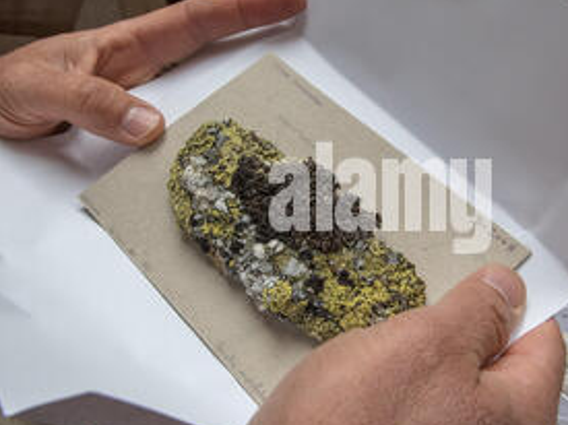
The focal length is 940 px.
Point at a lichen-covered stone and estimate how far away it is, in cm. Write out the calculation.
Position in the image: (284, 256)
Opposite edges: (178, 157), (389, 316)
Apparent size = √((389 - 178)² + (316 - 157)²) = 264 px
Actual size ≈ 9.7 cm
Distance = focal length × actual size / apparent size = 940 × 9.7 / 264 = 34.5 cm
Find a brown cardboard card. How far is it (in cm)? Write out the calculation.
Position in the image: (186, 263)
Opposite edges: (96, 217), (513, 238)
Apparent size = √((513 - 96)² + (238 - 217)²) = 418 px
Actual size ≈ 15.7 cm
Distance = focal length × actual size / apparent size = 940 × 15.7 / 418 = 35.3 cm
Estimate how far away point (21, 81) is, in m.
0.37
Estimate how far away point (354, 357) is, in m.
0.29
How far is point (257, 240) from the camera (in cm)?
34.6
